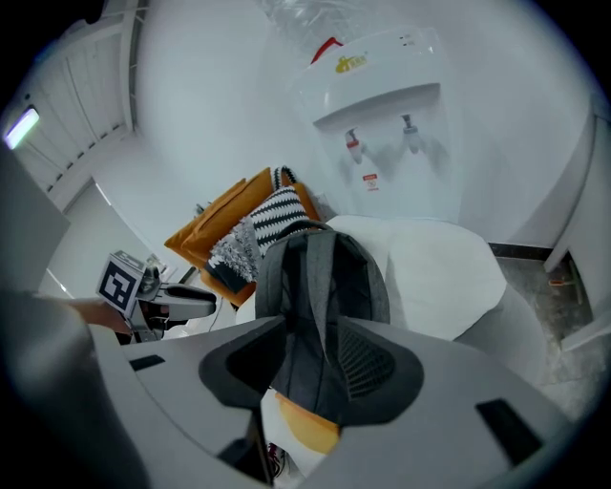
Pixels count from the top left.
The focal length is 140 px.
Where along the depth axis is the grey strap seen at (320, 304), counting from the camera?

202 mm

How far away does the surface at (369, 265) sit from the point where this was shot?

234 mm

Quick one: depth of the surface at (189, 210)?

1932 mm

